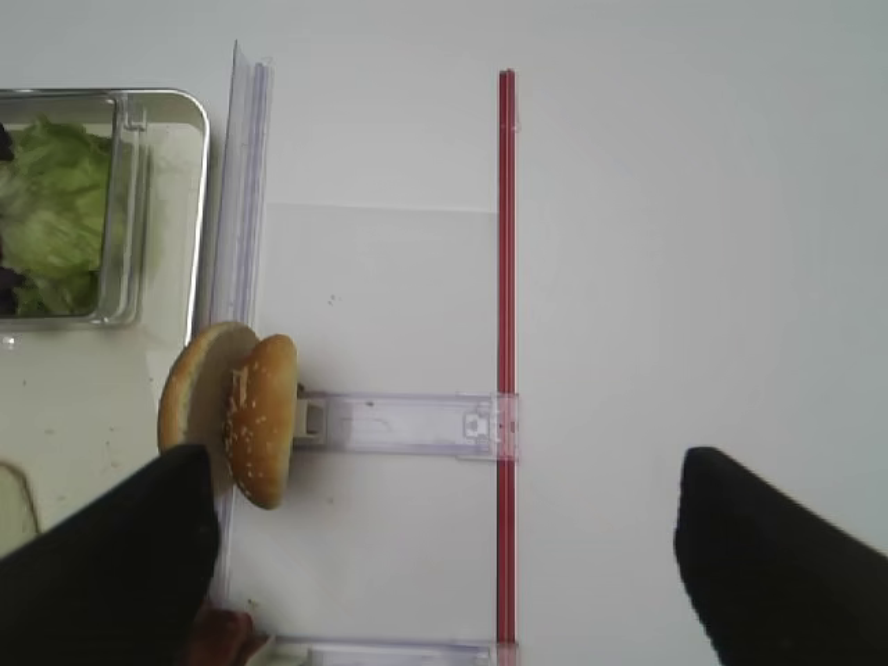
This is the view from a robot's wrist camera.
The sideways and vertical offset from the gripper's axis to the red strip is 42 mm to the right and 53 mm up.
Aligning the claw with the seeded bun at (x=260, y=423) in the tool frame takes 88 mm to the left and 93 mm down.
